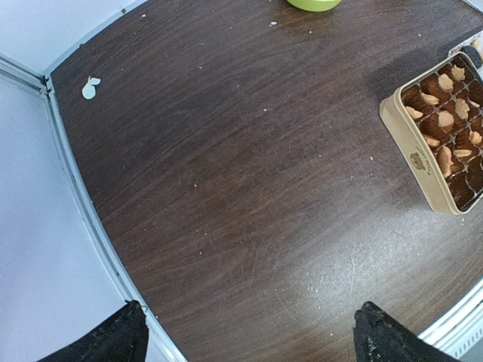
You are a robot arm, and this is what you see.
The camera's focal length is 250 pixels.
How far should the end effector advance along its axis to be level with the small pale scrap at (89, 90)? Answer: about 295 millimeters
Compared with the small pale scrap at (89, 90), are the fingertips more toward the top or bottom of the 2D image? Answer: bottom
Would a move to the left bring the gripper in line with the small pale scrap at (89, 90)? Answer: yes
